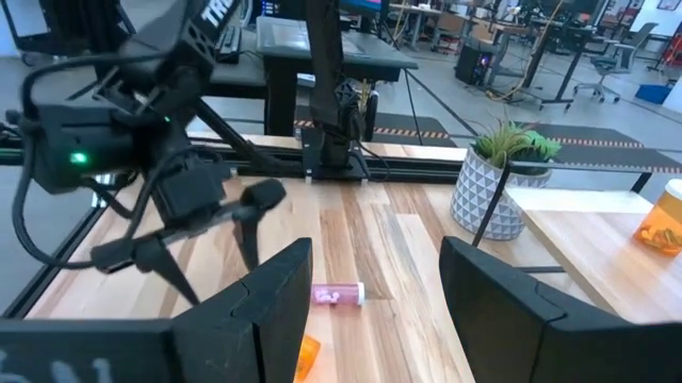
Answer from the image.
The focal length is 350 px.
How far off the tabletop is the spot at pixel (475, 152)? Its height is 4.7 inches.
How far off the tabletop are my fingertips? The tips are 10.9 inches up.
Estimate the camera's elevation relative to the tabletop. The camera is at 13.8 inches.
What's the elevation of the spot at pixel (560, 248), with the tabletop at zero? Its height is 5.7 inches.
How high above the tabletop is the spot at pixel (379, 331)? It's 0.0 inches up.
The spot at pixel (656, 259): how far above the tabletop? Its height is 5.7 inches.
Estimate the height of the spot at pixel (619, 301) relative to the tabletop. Its height is 5.7 inches.
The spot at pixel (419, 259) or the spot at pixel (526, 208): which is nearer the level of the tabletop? It's the spot at pixel (419, 259).
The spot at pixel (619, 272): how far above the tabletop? Its height is 5.7 inches.
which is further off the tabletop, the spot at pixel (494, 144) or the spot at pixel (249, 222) The spot at pixel (494, 144) is higher.
